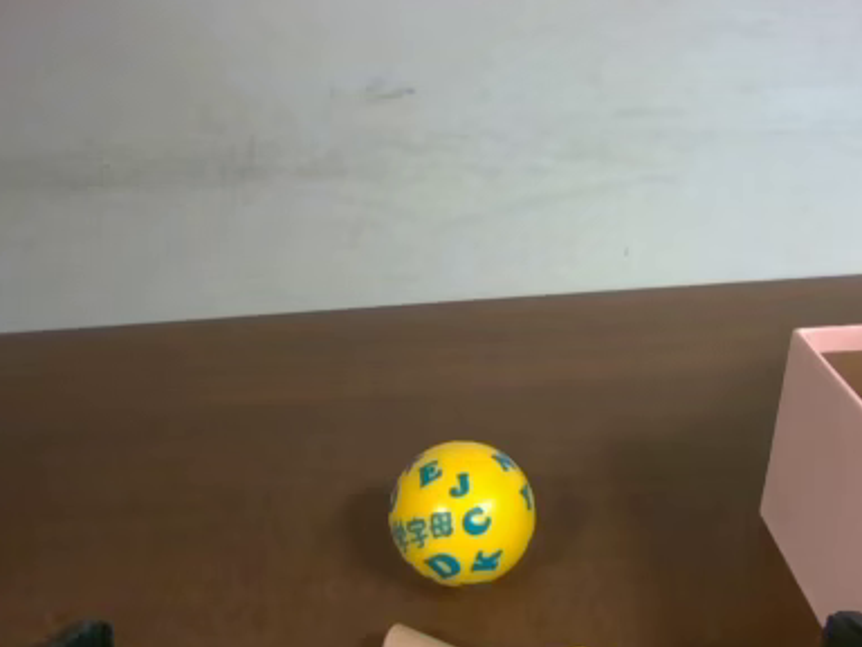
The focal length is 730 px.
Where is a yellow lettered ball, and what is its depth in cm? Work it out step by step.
Position in the image: (461, 499)
Opposite edges: (461, 441), (461, 585)
Span in the image = 585 - 441 = 144 px
Real span ≈ 6.4 cm
Depth = focal length * real span / span in the image = 730 * 6.4 / 144 = 32.4 cm
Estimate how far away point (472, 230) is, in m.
0.592
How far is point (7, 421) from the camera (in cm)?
48.8
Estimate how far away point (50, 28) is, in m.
0.503
